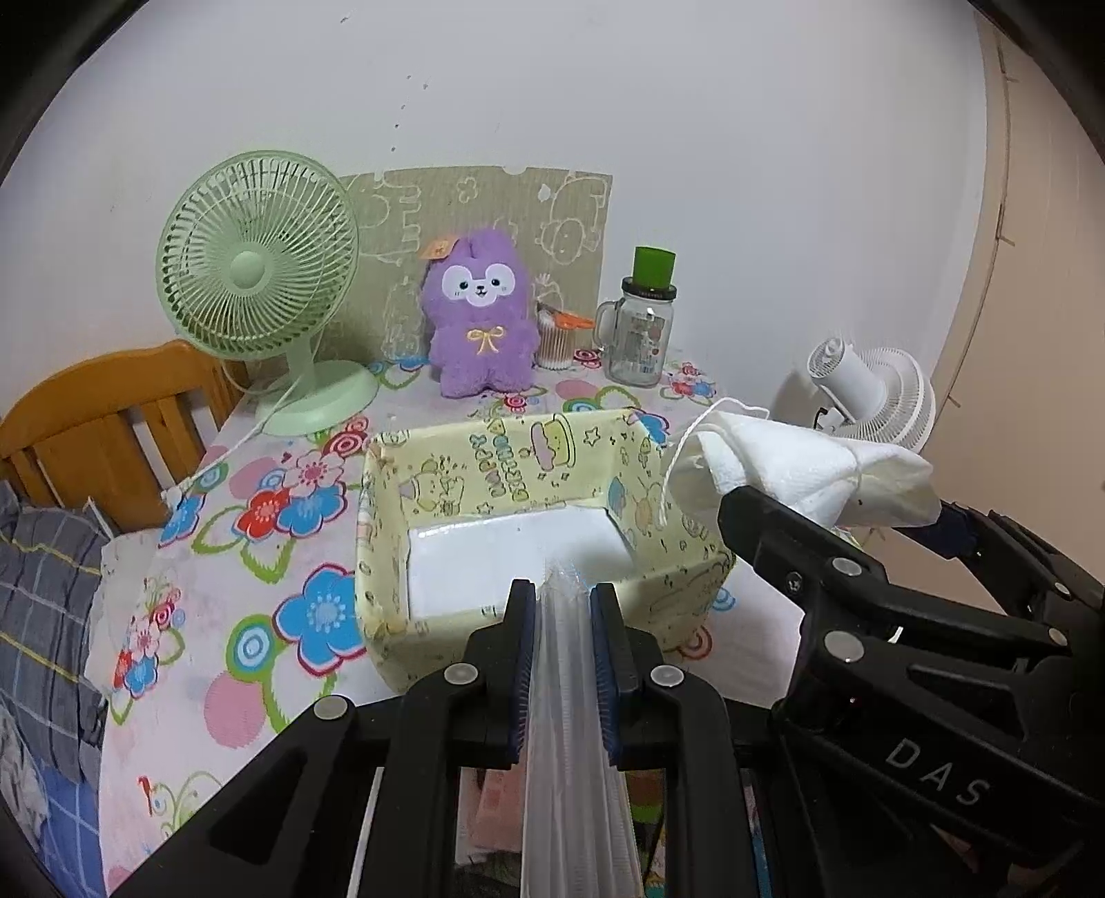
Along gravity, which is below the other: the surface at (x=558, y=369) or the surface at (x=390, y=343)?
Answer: the surface at (x=558, y=369)
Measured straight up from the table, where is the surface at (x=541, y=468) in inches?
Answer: approximately 2.3 in
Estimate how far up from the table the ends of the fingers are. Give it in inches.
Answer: approximately 5.9 in
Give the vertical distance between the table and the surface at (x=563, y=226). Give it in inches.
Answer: approximately 7.7 in
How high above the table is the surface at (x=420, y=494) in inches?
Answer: approximately 1.9 in
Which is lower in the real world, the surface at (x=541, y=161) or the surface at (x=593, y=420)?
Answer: the surface at (x=593, y=420)
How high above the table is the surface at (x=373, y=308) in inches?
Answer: approximately 3.3 in
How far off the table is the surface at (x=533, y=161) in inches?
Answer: approximately 11.5 in
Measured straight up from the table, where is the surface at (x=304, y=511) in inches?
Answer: approximately 0.0 in
